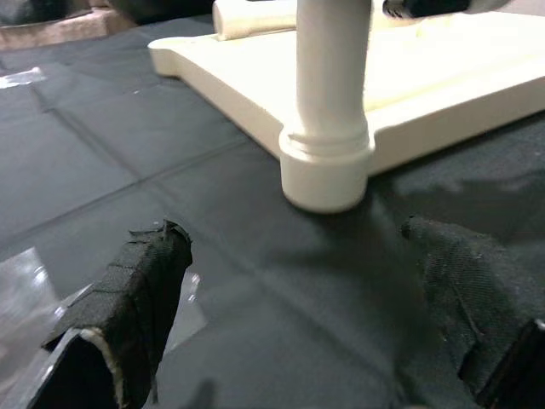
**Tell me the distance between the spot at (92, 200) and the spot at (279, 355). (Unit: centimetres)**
About 15.0 centimetres.

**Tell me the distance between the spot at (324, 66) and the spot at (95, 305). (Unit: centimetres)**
About 11.7 centimetres.

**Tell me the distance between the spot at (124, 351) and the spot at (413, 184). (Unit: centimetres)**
About 18.7 centimetres.

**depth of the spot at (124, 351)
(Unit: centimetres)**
About 6.4 centimetres.

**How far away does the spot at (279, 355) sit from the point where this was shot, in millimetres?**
About 129 millimetres.

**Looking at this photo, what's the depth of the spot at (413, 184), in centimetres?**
About 20.8 centimetres.

